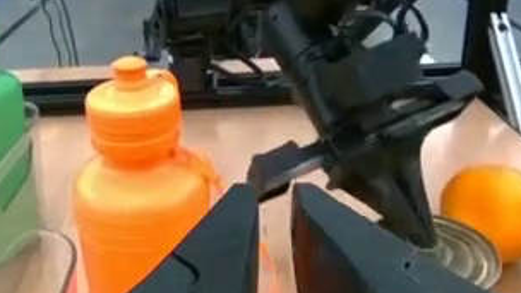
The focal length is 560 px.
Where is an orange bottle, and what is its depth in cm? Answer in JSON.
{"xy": [143, 185], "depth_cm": 26.8}
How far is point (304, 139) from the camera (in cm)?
60.3
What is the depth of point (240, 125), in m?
0.640
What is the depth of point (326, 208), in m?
0.092
